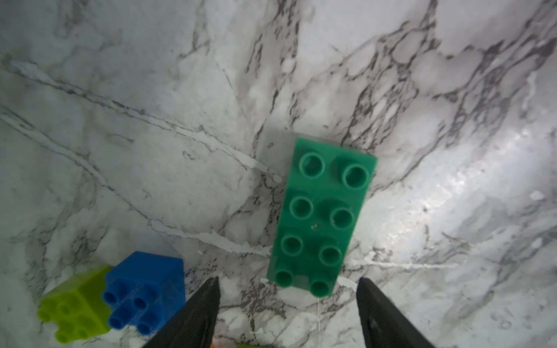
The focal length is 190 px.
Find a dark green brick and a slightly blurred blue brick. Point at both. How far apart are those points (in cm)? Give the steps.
Dark green brick: at (322, 215), depth ≈ 7.7 cm
Slightly blurred blue brick: at (144, 292), depth ≈ 9.7 cm
Difference in the image plane ≈ 9.3 cm
Depth difference = 9.7 − 7.7 = 2.0 cm
Distance = √(difference in the image plane² + depth difference²) = √(9.3² + 2.0²) = 9.5 cm
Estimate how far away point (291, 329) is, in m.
0.119
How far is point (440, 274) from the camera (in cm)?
10.0
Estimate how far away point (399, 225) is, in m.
0.095
